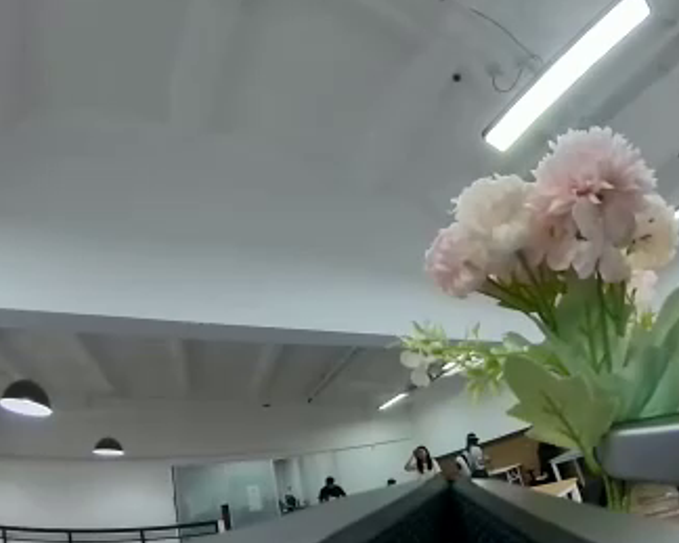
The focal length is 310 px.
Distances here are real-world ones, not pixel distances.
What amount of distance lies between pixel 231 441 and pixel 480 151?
7432 millimetres

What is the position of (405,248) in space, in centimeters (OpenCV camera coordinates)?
(66.5, -24.8, 325.6)

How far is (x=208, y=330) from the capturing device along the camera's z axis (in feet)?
6.87

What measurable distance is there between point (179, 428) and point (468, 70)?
26.249ft

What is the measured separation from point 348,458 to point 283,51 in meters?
7.84

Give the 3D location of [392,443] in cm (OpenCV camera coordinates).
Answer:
(114.9, 427.7, 714.1)

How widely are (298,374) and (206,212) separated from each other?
479.1 cm

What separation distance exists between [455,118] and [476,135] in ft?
1.03

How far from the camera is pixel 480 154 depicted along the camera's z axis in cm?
316.9

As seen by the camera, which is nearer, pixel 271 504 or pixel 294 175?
pixel 294 175

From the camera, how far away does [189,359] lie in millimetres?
5691

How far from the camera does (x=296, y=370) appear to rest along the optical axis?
6433 millimetres

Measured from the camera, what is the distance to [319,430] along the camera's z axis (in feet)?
24.56

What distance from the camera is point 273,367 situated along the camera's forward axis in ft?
20.45

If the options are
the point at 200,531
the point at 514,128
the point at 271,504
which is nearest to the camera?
the point at 514,128

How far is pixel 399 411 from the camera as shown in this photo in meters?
7.70

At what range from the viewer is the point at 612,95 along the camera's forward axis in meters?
2.25

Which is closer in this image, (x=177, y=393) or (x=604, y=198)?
(x=604, y=198)

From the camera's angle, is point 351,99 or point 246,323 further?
point 351,99

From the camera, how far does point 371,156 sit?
3280mm

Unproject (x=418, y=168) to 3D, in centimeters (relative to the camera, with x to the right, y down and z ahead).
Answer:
(80.2, -113.5, 337.2)

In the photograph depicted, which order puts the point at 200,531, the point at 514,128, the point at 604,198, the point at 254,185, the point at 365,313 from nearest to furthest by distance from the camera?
1. the point at 604,198
2. the point at 514,128
3. the point at 365,313
4. the point at 254,185
5. the point at 200,531

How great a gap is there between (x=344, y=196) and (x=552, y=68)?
2.23m
